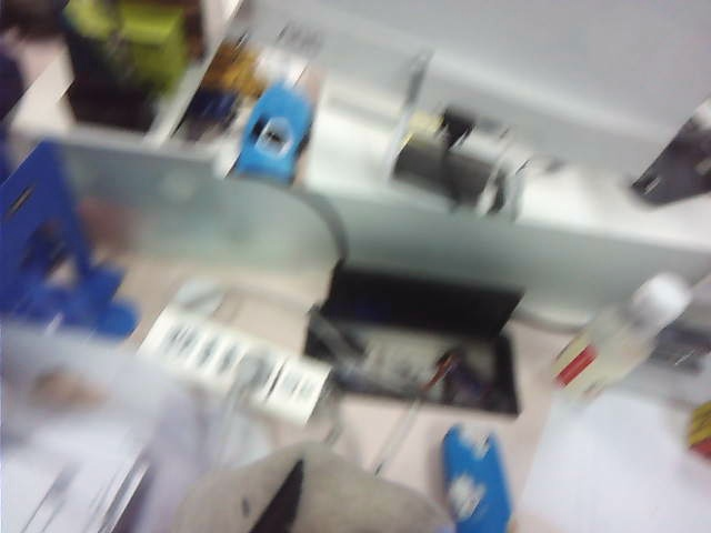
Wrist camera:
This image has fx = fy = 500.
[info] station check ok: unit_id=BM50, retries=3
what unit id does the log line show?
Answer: BM50
Is it the case that the point at (592, 151) lies farther from the camera than the case at pixel (474, 481)?
Answer: Yes.
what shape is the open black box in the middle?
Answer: it's a long rectangle.
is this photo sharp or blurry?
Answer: pretty blurry
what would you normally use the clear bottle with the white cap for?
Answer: it's normally used for holding liquid.
